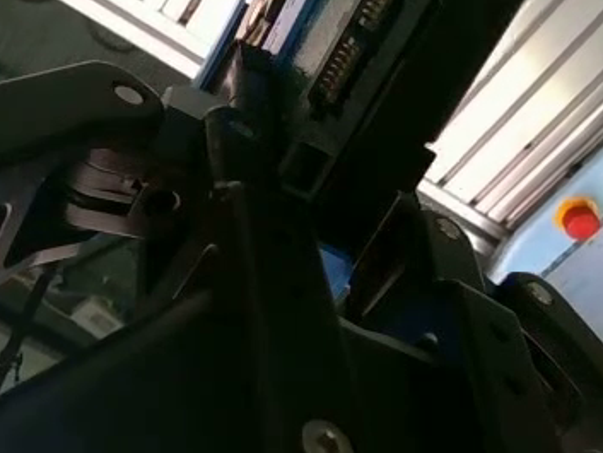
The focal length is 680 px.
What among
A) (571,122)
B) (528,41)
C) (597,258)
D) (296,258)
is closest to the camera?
(296,258)

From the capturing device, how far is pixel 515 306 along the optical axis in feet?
0.403

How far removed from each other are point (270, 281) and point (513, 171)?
59.0 centimetres

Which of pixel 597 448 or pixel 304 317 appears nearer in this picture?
pixel 304 317

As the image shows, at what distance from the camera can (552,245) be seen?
2.087ft

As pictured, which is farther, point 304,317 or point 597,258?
point 597,258

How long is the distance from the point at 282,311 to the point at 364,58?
57 mm

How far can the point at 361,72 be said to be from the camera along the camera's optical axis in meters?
0.119

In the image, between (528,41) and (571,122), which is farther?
(571,122)

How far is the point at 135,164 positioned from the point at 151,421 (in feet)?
0.163

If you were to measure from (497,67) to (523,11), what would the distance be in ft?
0.167

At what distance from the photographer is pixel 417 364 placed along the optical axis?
0.094 meters

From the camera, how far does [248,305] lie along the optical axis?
0.078 meters

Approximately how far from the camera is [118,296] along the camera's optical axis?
1.810 m

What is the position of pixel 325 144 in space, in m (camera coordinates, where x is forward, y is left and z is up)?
(0.119, -0.004, 0.015)

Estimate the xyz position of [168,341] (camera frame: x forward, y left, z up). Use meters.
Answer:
(0.076, 0.015, -0.013)

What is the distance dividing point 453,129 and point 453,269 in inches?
20.12

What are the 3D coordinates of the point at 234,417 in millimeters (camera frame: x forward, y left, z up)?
(73, 7, -20)

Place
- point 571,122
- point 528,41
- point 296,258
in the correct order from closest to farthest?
point 296,258 < point 528,41 < point 571,122

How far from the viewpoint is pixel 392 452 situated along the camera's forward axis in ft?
0.260

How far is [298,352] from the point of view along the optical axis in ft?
0.247

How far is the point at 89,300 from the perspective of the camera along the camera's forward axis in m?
1.811

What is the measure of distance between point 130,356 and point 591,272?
658mm
